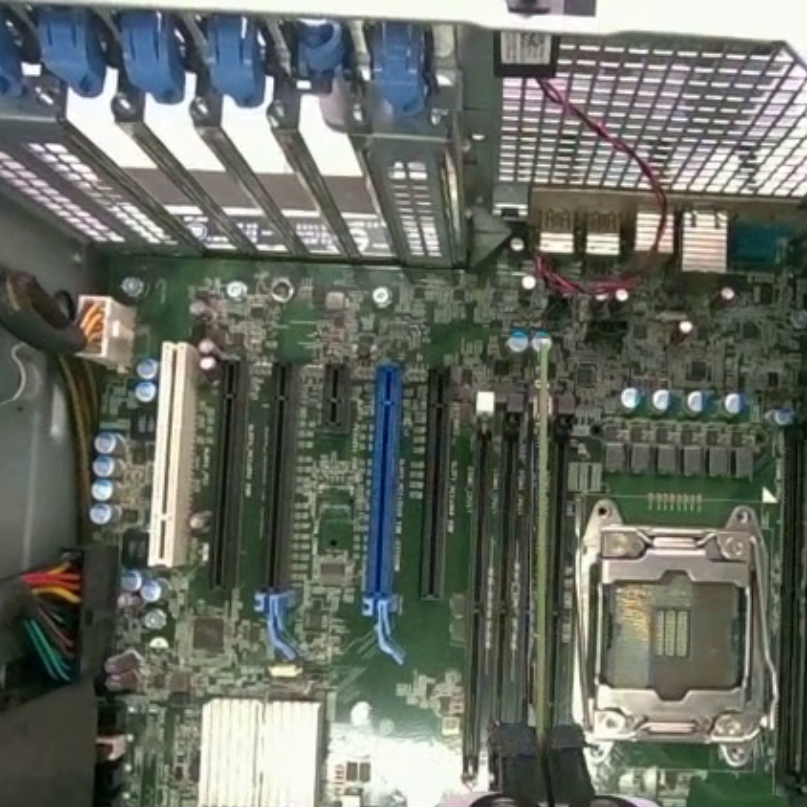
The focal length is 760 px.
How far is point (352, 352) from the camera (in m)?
0.299
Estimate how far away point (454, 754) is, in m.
0.292
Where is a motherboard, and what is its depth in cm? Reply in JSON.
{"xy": [419, 507], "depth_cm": 29.6}
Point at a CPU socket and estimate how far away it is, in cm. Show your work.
Position in the image: (676, 668)
Edge pixels: (675, 740), (678, 527)
Span in the image = √((678 - 675)² + (740 - 527)²) = 213 px
Actual span ≈ 8.2 cm
Depth = focal length × actual span / span in the image = 760 × 8.2 / 213 = 29.3 cm
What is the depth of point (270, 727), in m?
0.284
